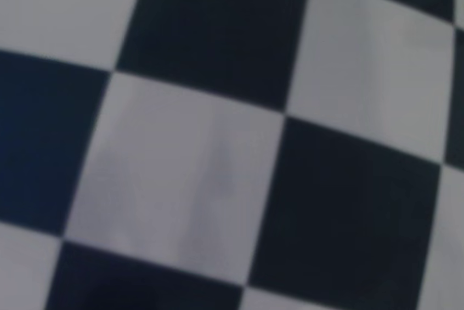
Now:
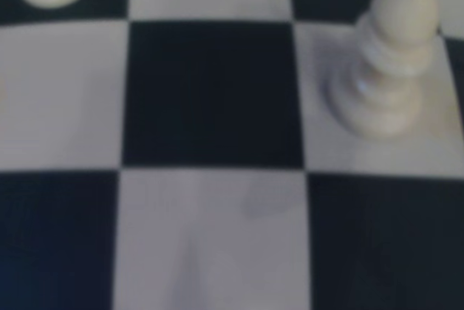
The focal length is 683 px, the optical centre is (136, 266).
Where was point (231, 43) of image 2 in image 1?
out of view
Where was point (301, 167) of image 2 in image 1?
[452, 21]
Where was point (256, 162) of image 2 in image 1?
[419, 6]
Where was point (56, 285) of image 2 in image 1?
[247, 47]
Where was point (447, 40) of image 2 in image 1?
out of view
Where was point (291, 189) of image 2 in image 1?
[443, 34]
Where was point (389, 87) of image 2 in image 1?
out of view
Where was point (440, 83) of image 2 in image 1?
out of view
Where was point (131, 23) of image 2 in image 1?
out of view
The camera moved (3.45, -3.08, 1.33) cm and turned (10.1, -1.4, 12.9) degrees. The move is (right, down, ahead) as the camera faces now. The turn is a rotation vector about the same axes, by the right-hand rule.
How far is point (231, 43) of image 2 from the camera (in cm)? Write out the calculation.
Match in image 1: out of view, so can't triangulate
Depth by eye ≈ 14.2 cm
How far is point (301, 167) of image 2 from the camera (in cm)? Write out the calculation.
Match in image 1: (452, 21)
Lens distortion: too large to triangulate
Depth by eye ≈ 13.3 cm
